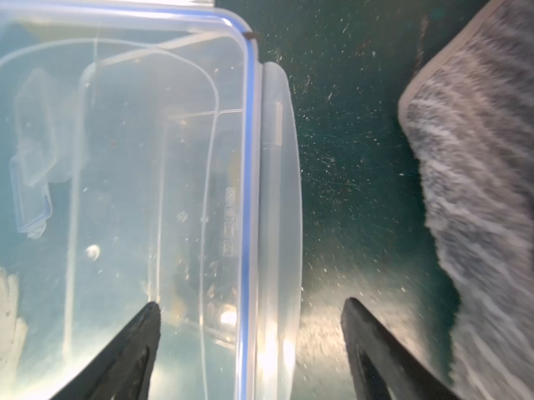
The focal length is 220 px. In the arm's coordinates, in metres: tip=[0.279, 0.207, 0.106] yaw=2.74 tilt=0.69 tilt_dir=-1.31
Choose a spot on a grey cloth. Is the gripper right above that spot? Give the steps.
Grey cloth: at (482, 102)
Spot straight below the gripper: (299, 264)
Gap right in the picture ≈ 0.103 m
Gap up in the picture ≈ 0.096 m
Picture right, in the arm's axes = (cos(yaw), sin(yaw)) = (cos(2.74), sin(2.74)) = (-0.920, 0.391)
Picture up, in the arm's axes = (-sin(yaw), cos(yaw)) = (-0.391, -0.920)
Move = gap right × picture right + gap up × picture up = 0.103 × (-0.920, 0.391) + 0.096 × (-0.391, -0.920) = (-0.132, -0.048) m
Goal = tip + move = (0.279, 0.207) + (-0.132, -0.048) = (0.147, 0.159) m
Length of the move = √((-0.132)² + (-0.048)²) = 0.140 m
Lined up (within 0.02 m)? 0.140 ≥ 0.02, so no
